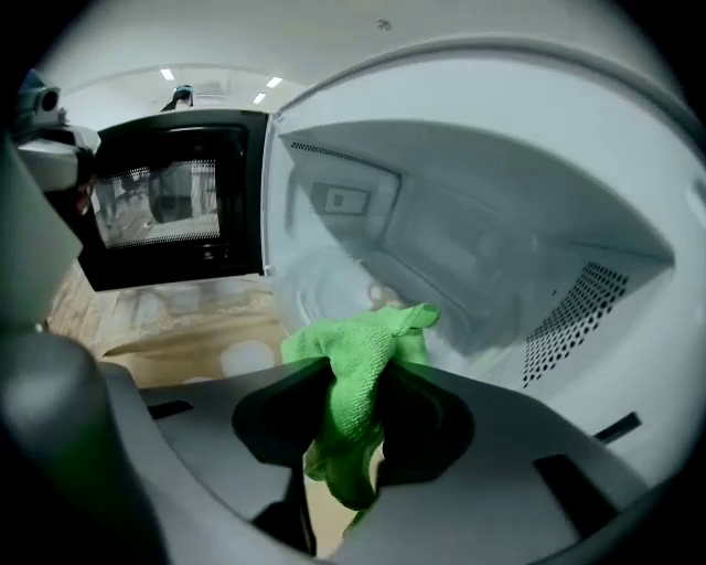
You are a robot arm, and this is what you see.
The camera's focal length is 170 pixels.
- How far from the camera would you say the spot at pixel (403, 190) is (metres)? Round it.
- 0.33 metres
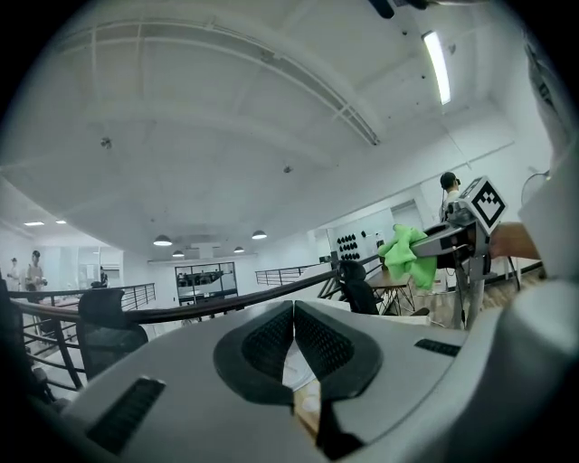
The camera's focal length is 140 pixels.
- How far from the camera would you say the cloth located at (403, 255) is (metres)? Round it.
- 0.19 metres
